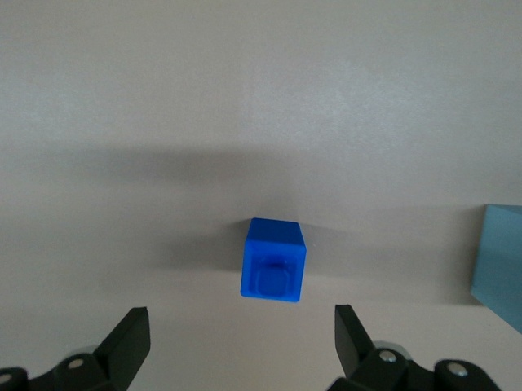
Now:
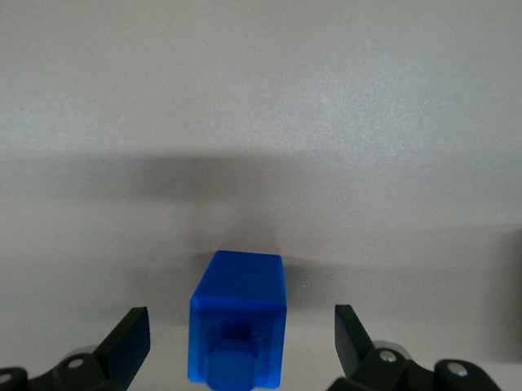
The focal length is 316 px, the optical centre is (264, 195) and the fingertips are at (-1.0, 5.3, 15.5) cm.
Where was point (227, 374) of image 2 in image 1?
[270, 284]
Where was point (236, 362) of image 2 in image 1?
[275, 277]
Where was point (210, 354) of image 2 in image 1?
[260, 270]
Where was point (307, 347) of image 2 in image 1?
[316, 290]
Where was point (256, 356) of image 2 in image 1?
[288, 272]
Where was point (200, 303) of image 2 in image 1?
[251, 244]
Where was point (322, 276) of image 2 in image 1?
[328, 239]
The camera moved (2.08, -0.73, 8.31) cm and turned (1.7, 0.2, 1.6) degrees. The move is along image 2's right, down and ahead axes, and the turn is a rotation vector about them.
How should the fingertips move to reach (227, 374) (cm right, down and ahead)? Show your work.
In image 1: (270, 284)
Lens distortion: small
Without the rotation = (270, 284) rotated by (-1.7, -0.2, -1.6) degrees = (272, 294)
Disparity in y = 294 - 374 = -80 px
Pixels from centre = 294 - 195 = 99 px
Depth = (focal length * move down - pixels from centre * move ahead) / disparity = (316 * (-0.73) - 99 * 8.31) / (-80) = (-230.68 - 822.69) / (-80) = -1053.37 / (-80) = 13.2 cm
Right of the camera = (x - centre x) * depth / focal length = (227 - 264) * 13.2 / 316 = -1.5 cm
Down from the camera = (y - centre y) * depth / focal length = (374 - 195) * 13.2 / 316 = 7.5 cm
From the fingertips = (right, down, depth) - fingertips = (-1.5, 7.5, 13.2) - (-1.0, 5.3, 15.5) = (-0.5, 2.2, -2.3) cm
Would the fingertips close on that exact spot? no
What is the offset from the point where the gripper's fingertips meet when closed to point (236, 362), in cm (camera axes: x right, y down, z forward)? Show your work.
In image 1: (275, 277)
Lens distortion: small
Without the rotation = (275, 277) rotated by (-1.7, -0.2, -1.6) degrees = (276, 287)
Disparity in y = 287 - 362 = -75 px
Pixels from centre = 287 - 195 = 92 px
Depth = (focal length * move down - pixels from centre * move ahead) / disparity = (316 * (-0.73) - 92 * 8.31) / (-75) = (-230.68 - 764.52) / (-75) = -995.2 / (-75) = 13.3 cm
Right of the camera = (x - centre x) * depth / focal length = (236 - 264) * 13.3 / 316 = -1.2 cm
Down from the camera = (y - centre y) * depth / focal length = (362 - 195) * 13.3 / 316 = 7.0 cm
From the fingertips = (right, down, depth) - fingertips = (-1.2, 7.0, 13.3) - (-1.0, 5.3, 15.5) = (-0.2, 1.7, -2.2) cm
Would the fingertips close on that exact spot? maybe
